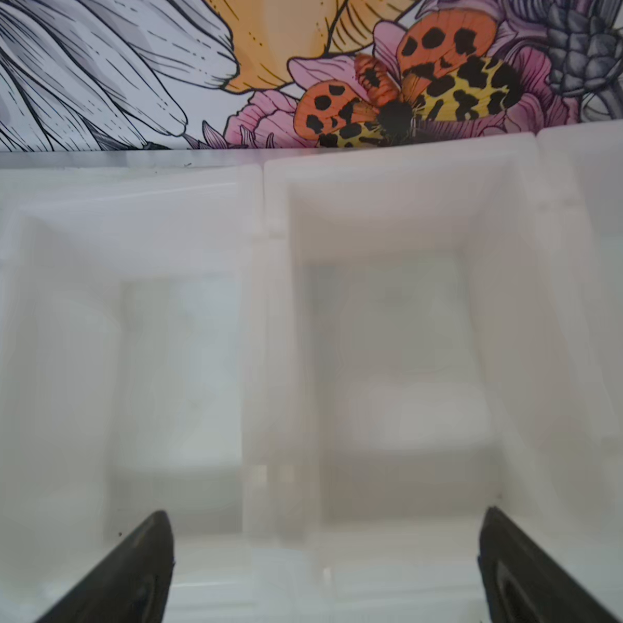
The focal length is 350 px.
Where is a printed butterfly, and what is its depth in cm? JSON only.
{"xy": [458, 85], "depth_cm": 22.3}
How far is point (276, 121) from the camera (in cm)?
25.2
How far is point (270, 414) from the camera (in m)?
0.13
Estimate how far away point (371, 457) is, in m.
0.20
